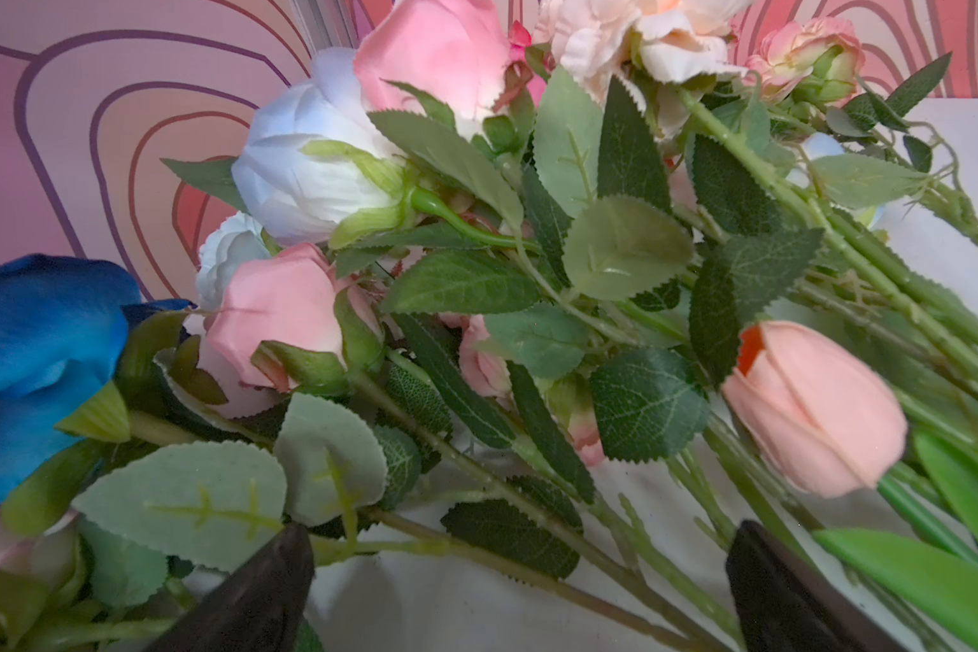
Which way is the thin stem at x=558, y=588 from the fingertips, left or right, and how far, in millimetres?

From here, 14mm to the right.

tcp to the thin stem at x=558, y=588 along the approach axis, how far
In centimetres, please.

About 2.9cm.

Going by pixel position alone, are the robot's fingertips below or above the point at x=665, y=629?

In the picture, the robot's fingertips are above the point at x=665, y=629.

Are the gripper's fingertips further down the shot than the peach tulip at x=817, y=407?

Yes.

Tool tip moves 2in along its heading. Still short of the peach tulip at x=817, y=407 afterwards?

no

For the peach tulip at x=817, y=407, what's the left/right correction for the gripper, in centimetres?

Around 7.2cm to the right.

